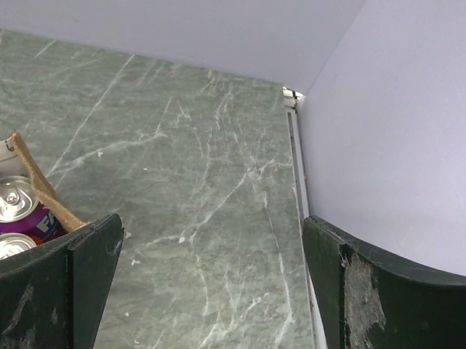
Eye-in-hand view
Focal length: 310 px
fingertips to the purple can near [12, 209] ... 270 millimetres
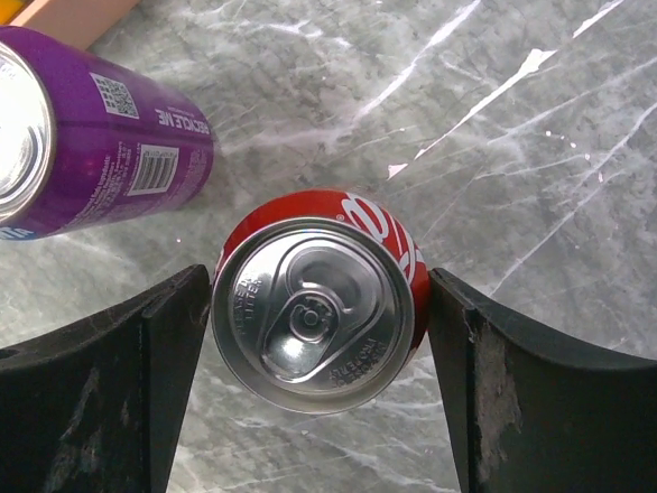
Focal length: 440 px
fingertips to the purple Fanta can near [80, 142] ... 83 millimetres
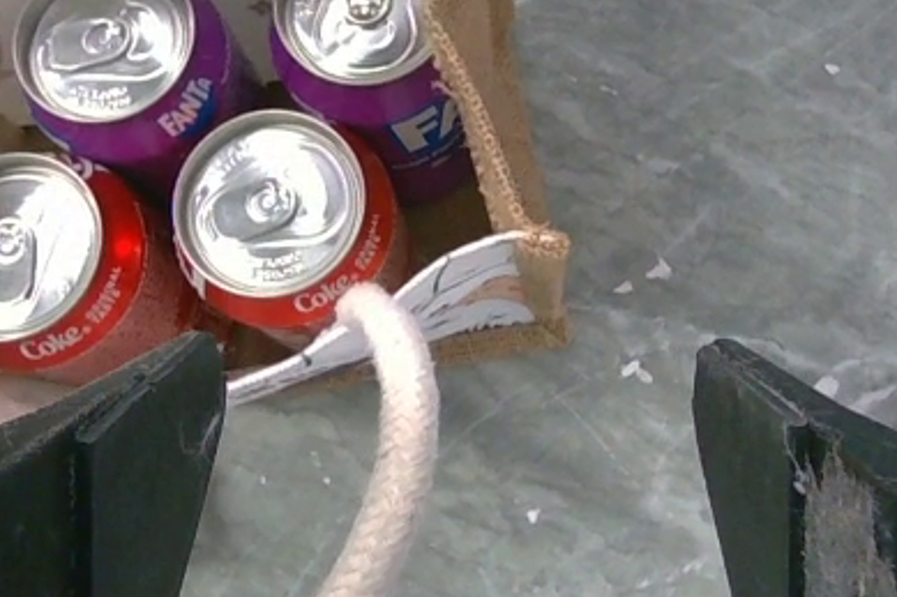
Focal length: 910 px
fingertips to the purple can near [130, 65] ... 168 millimetres
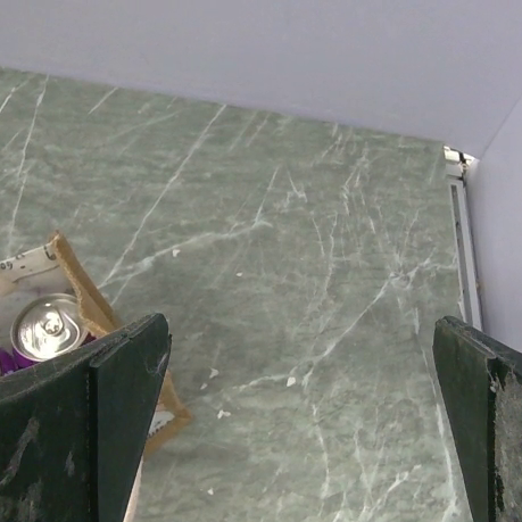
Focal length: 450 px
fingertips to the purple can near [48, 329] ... 266 millimetres
